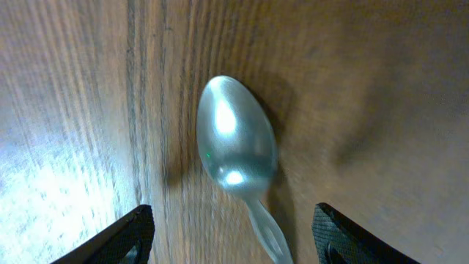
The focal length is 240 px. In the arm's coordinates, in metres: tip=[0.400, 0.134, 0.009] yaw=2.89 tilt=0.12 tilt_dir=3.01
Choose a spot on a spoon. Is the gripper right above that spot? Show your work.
Spoon: pixel (237, 144)
Going straight down, the gripper lands at: (229, 191)
Gap right in the image ≈ 0.002 m
Gap up in the image ≈ 0.029 m
Image right, in the arm's axes = (cos(yaw), sin(yaw)) = (cos(2.89), sin(2.89)) = (-0.969, 0.249)
Image up, in the arm's axes = (-sin(yaw), cos(yaw)) = (-0.249, -0.969)
Move = gap right × image right + gap up × image up = 0.002 × (-0.969, 0.249) + 0.029 × (-0.249, -0.969) = (-0.009, -0.028) m
Goal = tip + move = (0.400, 0.134) + (-0.009, -0.028) = (0.391, 0.106) m
Distance to move = √((-0.009)² + (-0.028)²) = 0.029 m
Lined up (within 0.02 m)? 0.029 ≥ 0.02, so no
